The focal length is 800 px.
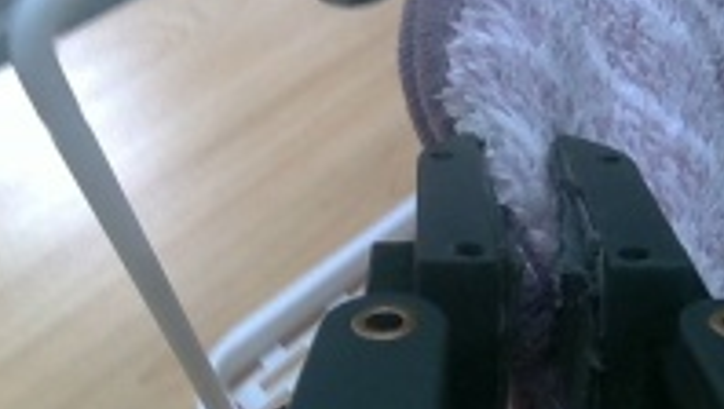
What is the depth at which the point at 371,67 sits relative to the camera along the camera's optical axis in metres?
0.41

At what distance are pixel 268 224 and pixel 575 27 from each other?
0.799 feet

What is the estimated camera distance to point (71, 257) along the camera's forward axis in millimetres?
345

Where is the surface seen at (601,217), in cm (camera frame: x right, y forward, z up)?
(2.7, 8.5, -0.1)

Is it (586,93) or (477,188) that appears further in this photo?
(586,93)

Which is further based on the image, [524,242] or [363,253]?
[363,253]

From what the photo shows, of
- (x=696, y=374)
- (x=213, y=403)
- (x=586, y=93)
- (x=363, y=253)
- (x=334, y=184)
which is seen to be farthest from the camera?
(x=334, y=184)

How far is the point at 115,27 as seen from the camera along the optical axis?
45.5 centimetres

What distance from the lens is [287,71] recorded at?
0.41m

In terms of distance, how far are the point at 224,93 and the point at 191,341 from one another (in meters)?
0.21

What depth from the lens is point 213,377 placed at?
0.762 feet

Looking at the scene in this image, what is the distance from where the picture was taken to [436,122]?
10.2 cm

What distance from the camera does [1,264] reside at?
0.35 m

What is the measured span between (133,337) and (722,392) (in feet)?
0.92

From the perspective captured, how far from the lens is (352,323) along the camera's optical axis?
0.07m

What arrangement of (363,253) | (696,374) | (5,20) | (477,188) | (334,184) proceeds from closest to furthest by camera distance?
(696,374), (477,188), (363,253), (334,184), (5,20)

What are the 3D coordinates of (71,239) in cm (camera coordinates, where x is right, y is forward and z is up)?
(-12.0, 35.3, -1.5)

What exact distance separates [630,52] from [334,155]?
0.832 feet

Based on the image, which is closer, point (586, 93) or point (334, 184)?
point (586, 93)

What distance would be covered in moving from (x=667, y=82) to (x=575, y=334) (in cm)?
6.1

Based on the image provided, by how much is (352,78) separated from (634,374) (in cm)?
33.9

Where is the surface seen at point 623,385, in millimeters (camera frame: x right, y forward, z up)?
(27, 78, -19)

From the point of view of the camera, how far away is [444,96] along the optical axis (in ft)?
0.33
